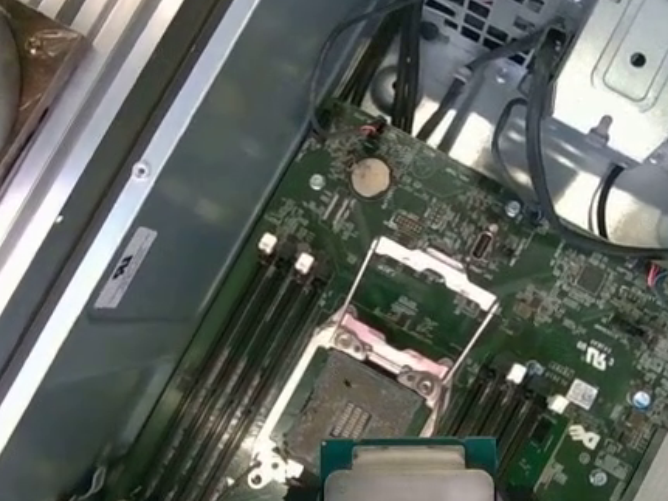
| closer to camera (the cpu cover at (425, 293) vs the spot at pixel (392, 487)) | the spot at pixel (392, 487) |
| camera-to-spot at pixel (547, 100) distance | 24 centimeters |
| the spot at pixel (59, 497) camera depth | 27 centimeters |
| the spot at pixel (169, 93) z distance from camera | 17 centimeters |
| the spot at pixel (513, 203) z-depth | 31 centimeters |
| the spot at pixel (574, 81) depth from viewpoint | 23 centimeters |
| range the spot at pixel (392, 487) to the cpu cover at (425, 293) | 17 centimeters |
